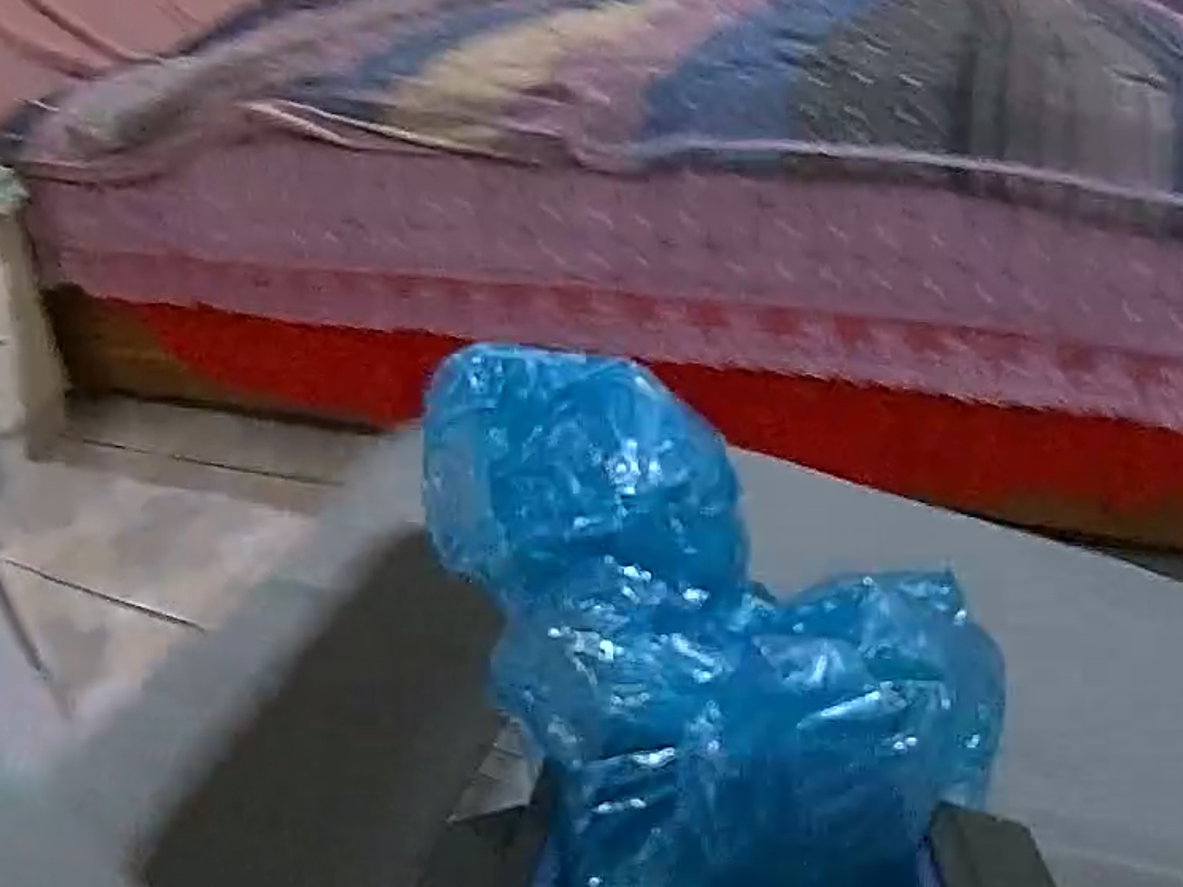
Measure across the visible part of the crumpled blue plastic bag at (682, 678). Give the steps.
Real size ≈ 5.2 cm
Edges: (513, 723), (966, 604)
Size in pixels = √((966 − 513)² + (723 − 604)²) = 468 px
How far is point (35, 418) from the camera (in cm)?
129.6
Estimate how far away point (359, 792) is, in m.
0.22
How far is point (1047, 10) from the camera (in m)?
1.40
